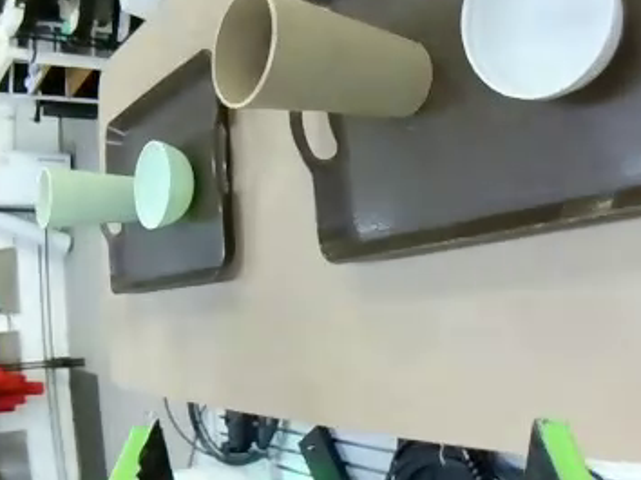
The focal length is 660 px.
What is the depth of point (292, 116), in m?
0.615
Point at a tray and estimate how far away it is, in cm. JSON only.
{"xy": [486, 165], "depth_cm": 48.3}
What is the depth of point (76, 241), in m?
4.026
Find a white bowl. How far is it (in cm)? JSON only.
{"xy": [542, 15], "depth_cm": 42.6}
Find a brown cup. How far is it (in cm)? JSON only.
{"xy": [288, 55], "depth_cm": 41.7}
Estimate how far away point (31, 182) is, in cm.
371.6
